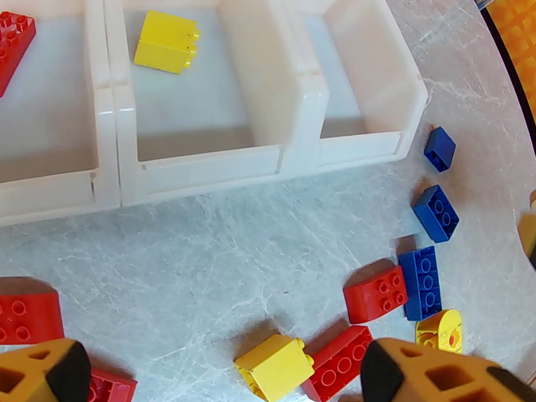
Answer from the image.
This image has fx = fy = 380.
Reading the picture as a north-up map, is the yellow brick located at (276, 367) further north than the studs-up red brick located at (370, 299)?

No.

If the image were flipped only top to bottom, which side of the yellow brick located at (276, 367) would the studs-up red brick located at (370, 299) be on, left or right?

Right.

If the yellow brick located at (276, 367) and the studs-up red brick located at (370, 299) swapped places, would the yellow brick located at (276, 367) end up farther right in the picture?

Yes.

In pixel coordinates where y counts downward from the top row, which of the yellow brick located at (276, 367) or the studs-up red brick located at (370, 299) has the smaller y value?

The studs-up red brick.

